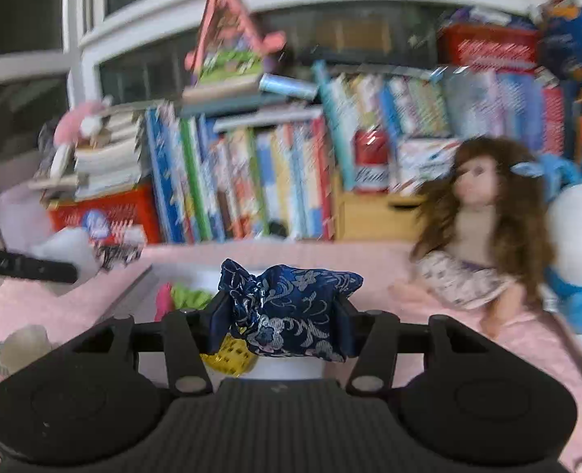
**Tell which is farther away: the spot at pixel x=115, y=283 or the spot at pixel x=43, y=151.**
Probably the spot at pixel x=43, y=151.

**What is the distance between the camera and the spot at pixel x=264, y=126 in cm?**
The spot at pixel x=264, y=126 sits about 53.6 cm away.

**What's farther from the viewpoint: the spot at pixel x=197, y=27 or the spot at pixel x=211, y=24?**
The spot at pixel x=197, y=27 is deeper.

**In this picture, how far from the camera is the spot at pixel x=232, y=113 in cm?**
The spot at pixel x=232, y=113 sits about 52.3 cm away.

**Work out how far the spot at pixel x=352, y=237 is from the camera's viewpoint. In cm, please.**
Estimated at 55.0 cm.

